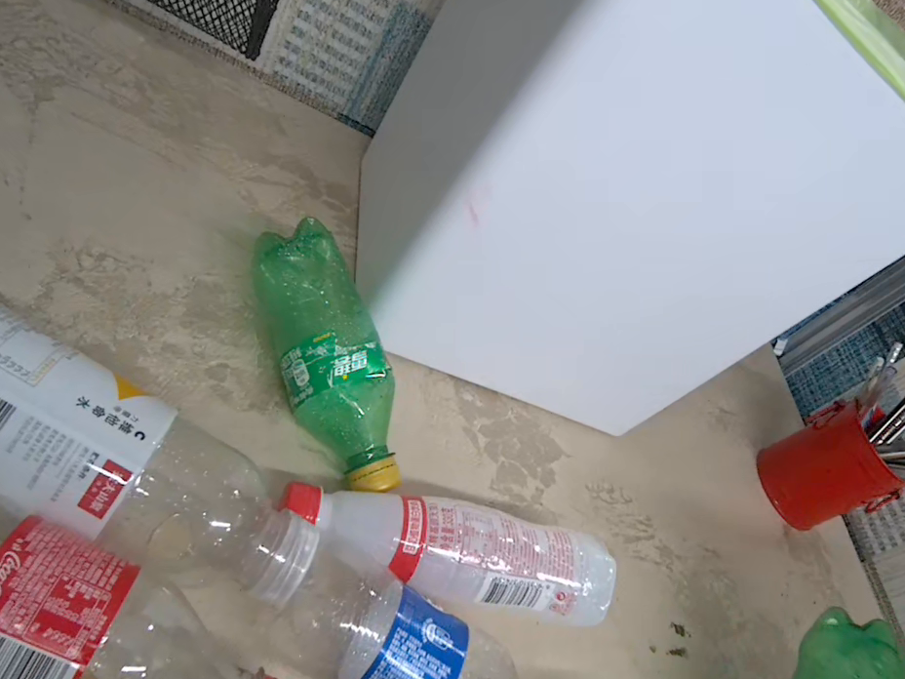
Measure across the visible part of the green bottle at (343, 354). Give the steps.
Actual size ~ 5.8 cm
Edges: (282, 378), (378, 342)
Size in the image = sqrt((378 - 282)**2 + (378 - 342)**2) = 103 px
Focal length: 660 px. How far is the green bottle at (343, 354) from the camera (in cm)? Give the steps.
Distance from the camera = focal length * actual size / size in the image = 660 * 5.8 / 103 = 37.2 cm
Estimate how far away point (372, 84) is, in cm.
58.6
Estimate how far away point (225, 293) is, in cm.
41.8
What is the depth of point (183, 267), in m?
0.408
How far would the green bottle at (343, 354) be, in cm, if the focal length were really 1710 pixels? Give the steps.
Distance from the camera = focal length * actual size / size in the image = 1710 * 5.8 / 103 = 96.3 cm
